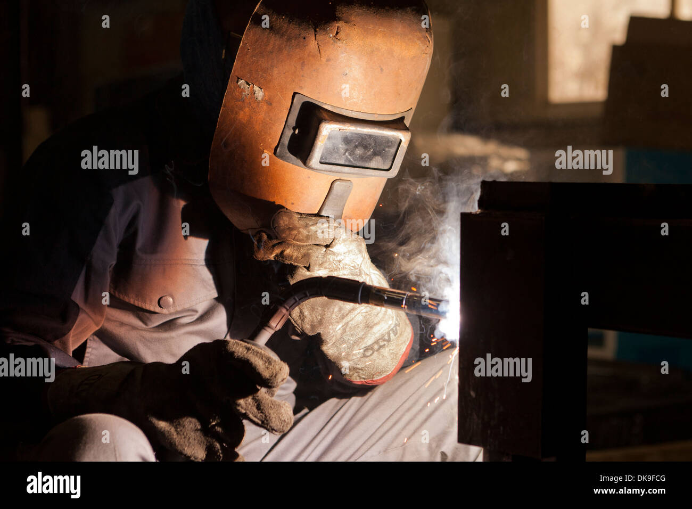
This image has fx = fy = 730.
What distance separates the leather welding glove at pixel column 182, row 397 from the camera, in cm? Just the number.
73.6
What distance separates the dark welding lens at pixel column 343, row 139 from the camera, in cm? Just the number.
76.4
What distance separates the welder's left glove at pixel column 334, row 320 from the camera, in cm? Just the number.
88.3
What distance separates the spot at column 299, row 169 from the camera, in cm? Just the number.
78.6
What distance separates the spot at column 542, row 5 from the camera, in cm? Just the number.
97.1
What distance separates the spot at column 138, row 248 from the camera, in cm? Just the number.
83.5
